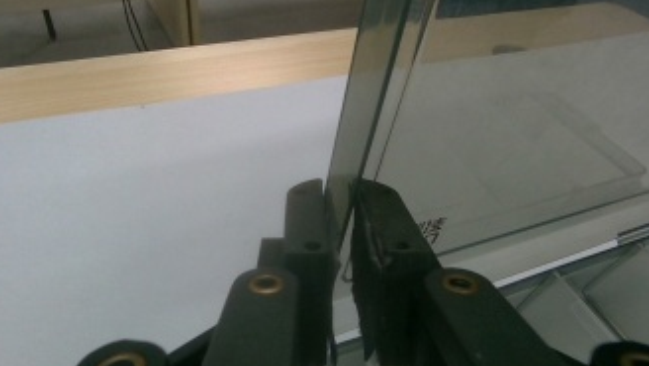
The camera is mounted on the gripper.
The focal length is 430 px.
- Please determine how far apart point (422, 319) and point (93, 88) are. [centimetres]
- The distance is about 31.7cm.
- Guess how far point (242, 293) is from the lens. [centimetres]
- 6.8cm or so.
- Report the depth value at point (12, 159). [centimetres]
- About 22.1cm.
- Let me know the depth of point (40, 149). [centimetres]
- The camera is 22.9cm from point (40, 149).
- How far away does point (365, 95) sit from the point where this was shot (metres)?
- Looks like 0.093m.
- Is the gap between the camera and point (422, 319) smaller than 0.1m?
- yes
